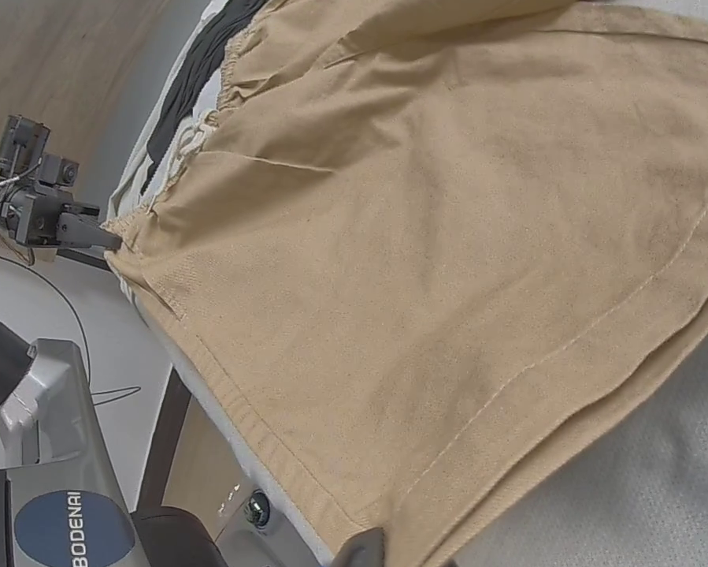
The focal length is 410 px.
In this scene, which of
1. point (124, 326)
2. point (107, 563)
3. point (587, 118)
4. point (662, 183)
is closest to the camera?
point (662, 183)

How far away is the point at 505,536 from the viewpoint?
0.132 m

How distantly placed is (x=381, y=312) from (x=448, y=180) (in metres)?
0.071

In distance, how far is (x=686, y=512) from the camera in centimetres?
9.1

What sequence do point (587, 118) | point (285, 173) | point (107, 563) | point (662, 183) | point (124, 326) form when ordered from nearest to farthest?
point (662, 183) < point (587, 118) < point (107, 563) < point (285, 173) < point (124, 326)

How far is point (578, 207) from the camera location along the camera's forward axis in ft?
0.483

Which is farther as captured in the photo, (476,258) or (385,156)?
(385,156)

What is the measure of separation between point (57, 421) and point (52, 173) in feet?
0.884

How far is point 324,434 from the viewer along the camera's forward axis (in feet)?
0.598

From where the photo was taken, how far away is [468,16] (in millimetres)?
206

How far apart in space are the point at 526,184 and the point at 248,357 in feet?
0.567

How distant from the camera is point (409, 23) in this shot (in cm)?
22.2

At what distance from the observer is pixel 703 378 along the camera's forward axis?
0.331ft

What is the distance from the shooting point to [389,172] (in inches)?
8.76

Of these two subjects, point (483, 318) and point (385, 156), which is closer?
point (483, 318)

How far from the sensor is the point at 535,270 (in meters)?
0.151

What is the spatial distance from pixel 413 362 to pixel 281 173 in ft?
0.538

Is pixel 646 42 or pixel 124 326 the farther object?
pixel 124 326

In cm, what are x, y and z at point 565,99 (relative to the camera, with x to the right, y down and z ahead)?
(9.3, -8.4, 16.2)

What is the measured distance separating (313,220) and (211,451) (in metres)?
1.068

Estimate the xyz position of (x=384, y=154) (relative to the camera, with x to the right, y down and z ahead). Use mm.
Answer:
(17, -75, 232)

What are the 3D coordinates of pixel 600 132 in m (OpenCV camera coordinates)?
(0.101, -0.065, 0.148)

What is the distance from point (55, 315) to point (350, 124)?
1.086 meters
